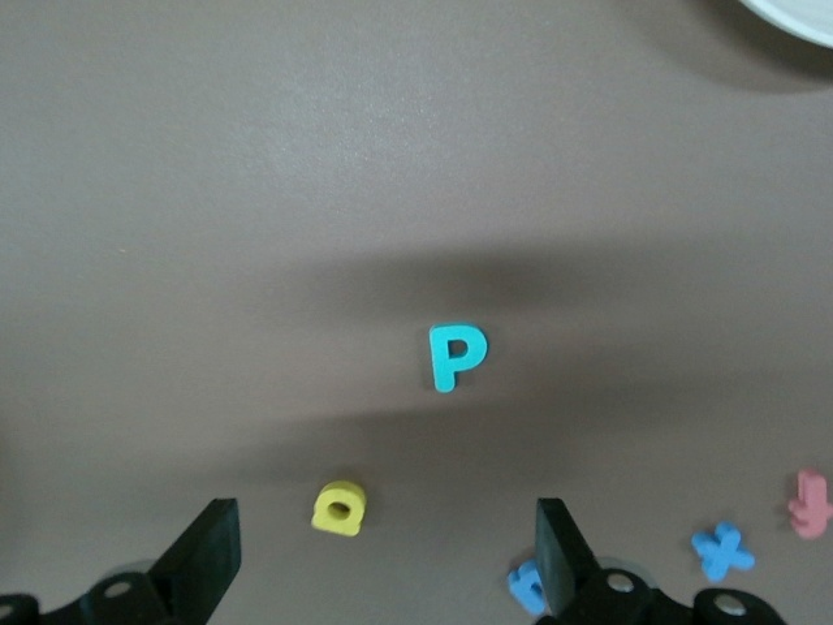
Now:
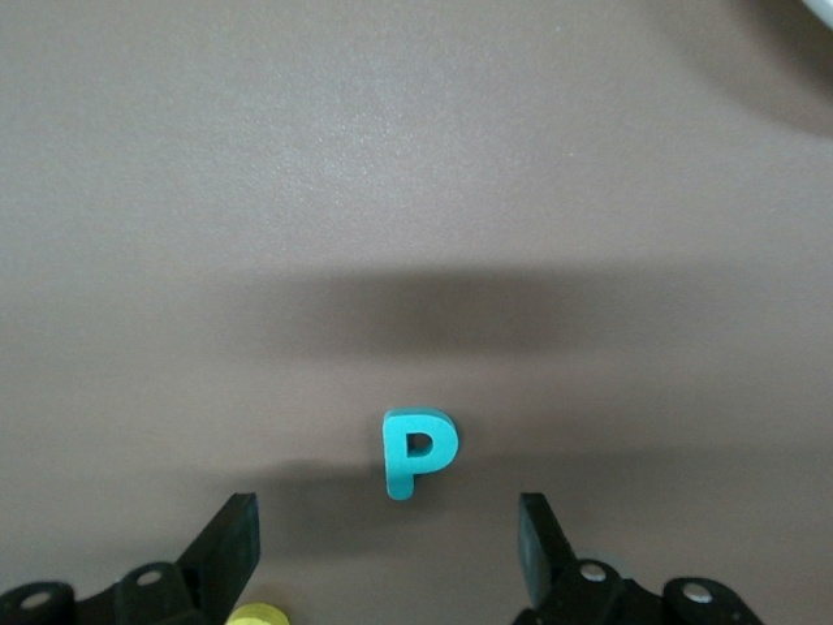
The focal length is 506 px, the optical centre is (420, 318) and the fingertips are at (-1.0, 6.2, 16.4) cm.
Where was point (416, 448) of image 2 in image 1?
[455, 352]
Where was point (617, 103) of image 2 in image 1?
[595, 77]
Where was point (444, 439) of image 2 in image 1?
[476, 344]
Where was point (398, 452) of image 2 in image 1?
[442, 355]
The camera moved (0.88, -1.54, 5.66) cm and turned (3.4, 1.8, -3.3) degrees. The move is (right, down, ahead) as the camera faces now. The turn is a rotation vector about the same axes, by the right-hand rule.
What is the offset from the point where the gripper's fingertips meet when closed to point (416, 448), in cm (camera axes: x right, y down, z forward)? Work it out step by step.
Same point in image 1: (455, 352)
Lens distortion: small
With the camera's turn undone = (455, 352) rotated by (-3.4, -1.8, 3.3) degrees = (436, 384)
Parallax in y = 384 - 448 = -64 px
Pixels from centre = 384 - 318 = 66 px
Depth = (focal length * move down - pixels from centre * move ahead) / parallax = (506 * (-1.54) - 66 * 5.66) / (-64) = (-779.24 - 373.56) / (-64) = -1152.8 / (-64) = 18.0 cm
Right of the camera = (x - centre x) * depth / focal length = (416 - 420) * 18.0 / 506 = -0.1 cm
Down from the camera = (y - centre y) * depth / focal length = (448 - 318) * 18.0 / 506 = 4.6 cm
Offset = (right, down, depth) - fingertips = (-0.1, 4.6, 18.0) - (-1.0, 6.2, 16.4) = (0.9, -1.6, 1.6) cm
Would the fingertips close on that exact spot? no
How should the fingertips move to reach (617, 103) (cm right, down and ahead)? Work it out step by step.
Same point in image 1: (595, 77)
Lens distortion: small
With the camera's turn undone = (595, 77) rotated by (-3.4, -1.8, 3.3) degrees = (585, 125)
Parallax in x = 585 - 617 = -32 px
Pixels from centre = 585 - 420 = 165 px
Depth = (focal length * move right - pixels from centre * move ahead) / parallax = (506 * 0.88 - 165 * 5.66) / (-32) = (445.28 - 933.9) / (-32) = -488.62 / (-32) = 15.3 cm
Right of the camera = (x - centre x) * depth / focal length = (617 - 420) * 15.3 / 506 = 6.0 cm
Down from the camera = (y - centre y) * depth / focal length = (103 - 318) * 15.3 / 506 = -6.5 cm
Offset = (right, down, depth) - fingertips = (6.0, -6.5, 15.3) - (-1.0, 6.2, 16.4) = (7.0, -12.7, -1.1) cm
Would the fingertips close on that exact spot? no
